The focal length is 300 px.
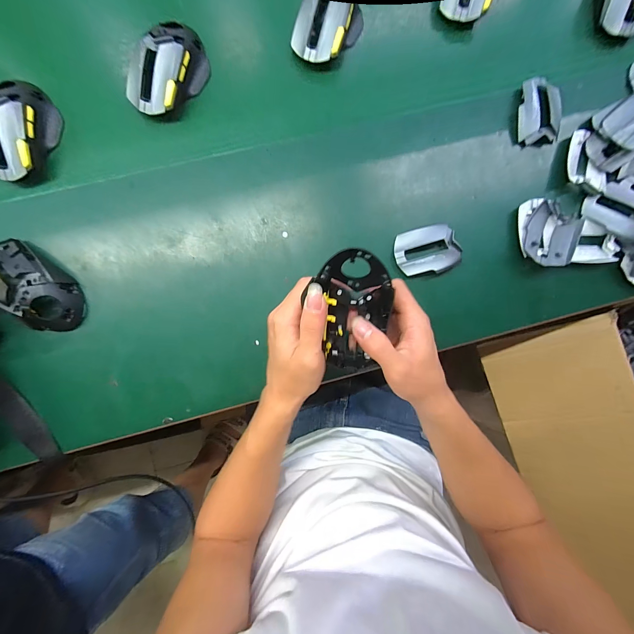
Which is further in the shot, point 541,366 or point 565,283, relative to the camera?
point 541,366

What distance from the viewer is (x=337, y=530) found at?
0.33 meters

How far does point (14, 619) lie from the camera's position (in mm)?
340

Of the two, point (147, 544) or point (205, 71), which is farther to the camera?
point (147, 544)

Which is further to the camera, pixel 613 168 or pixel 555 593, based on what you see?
pixel 613 168

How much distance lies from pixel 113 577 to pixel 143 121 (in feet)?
2.15

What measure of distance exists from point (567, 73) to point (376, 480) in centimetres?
58.5

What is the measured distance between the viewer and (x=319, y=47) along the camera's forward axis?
0.36 meters

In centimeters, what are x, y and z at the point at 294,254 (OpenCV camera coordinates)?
(-2.7, -7.6, 36.7)

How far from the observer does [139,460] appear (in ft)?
3.34

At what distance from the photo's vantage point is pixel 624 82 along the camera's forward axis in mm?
384

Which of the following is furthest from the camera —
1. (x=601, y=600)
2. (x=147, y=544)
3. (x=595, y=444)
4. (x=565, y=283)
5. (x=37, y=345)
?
(x=147, y=544)

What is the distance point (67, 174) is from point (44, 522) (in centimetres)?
88.0

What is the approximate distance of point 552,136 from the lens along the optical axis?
1.219ft

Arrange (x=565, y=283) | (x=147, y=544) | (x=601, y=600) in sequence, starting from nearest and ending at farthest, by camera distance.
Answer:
(x=601, y=600) < (x=565, y=283) < (x=147, y=544)

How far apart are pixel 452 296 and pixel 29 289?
0.48m

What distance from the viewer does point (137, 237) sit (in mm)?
354

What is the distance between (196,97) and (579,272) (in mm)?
525

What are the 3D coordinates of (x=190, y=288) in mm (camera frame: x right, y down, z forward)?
(-151, -34, 356)

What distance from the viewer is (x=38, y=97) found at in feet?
1.13

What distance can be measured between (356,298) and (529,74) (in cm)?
39.4

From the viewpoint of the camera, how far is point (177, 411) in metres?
0.36

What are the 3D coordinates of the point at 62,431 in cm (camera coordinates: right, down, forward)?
(-29.5, 13.3, 34.6)
